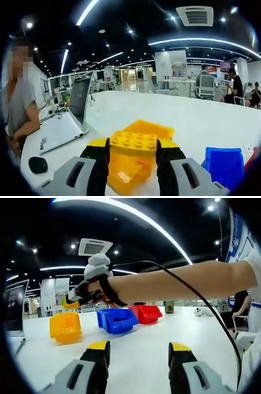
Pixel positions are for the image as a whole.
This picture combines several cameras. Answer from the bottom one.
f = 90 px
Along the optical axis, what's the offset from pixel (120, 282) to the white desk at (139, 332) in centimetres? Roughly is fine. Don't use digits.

thirteen centimetres

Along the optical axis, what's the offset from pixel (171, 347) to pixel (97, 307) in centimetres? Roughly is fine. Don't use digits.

two hundred ninety-six centimetres

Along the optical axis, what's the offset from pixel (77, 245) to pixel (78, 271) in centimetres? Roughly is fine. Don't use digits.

one hundred ninety-eight centimetres

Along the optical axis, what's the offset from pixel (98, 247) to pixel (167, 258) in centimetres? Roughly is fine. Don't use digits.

one hundred sixty-eight centimetres

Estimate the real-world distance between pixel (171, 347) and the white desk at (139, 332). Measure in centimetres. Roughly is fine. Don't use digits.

twenty-two centimetres

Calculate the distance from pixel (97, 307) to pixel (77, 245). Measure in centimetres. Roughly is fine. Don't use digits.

two hundred thirty-eight centimetres

